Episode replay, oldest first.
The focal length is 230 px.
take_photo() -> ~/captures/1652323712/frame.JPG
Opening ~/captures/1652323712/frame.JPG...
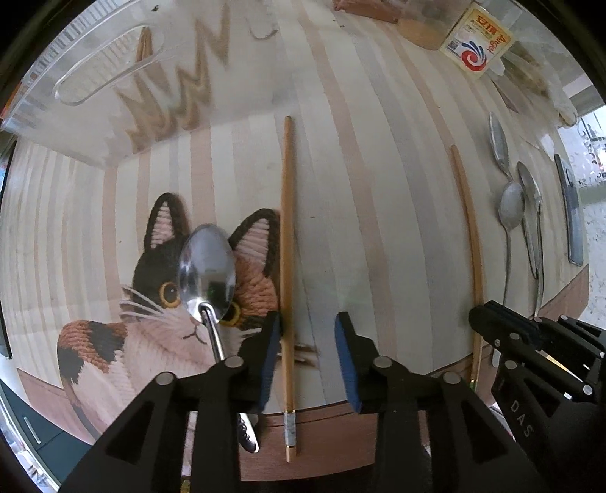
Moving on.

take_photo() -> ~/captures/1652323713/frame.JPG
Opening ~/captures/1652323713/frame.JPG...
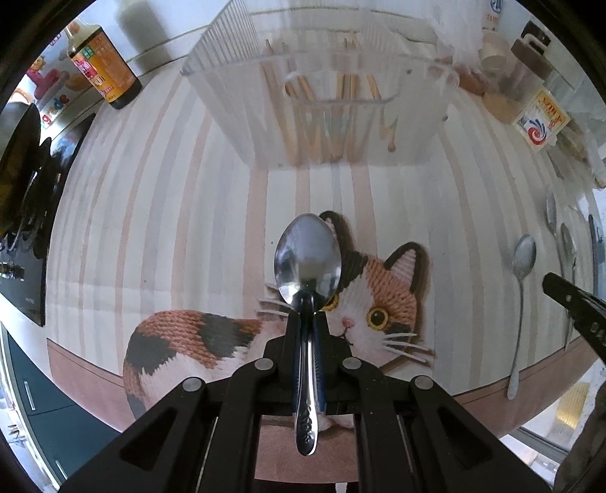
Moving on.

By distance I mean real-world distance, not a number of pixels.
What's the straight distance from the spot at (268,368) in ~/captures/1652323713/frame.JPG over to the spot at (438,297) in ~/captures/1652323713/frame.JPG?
approx. 0.140 metres
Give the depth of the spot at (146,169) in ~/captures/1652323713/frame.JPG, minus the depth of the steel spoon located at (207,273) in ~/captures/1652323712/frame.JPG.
0.071 metres
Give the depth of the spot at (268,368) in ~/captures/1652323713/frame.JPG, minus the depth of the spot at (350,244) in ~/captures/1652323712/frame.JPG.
-0.062 metres
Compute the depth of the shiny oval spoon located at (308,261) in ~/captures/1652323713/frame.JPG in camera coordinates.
approx. 0.119 metres
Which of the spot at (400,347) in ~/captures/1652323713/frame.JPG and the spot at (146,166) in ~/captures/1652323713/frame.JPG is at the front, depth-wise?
the spot at (400,347) in ~/captures/1652323713/frame.JPG
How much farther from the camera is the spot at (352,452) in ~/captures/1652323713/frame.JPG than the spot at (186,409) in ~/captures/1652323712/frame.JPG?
0.071 metres
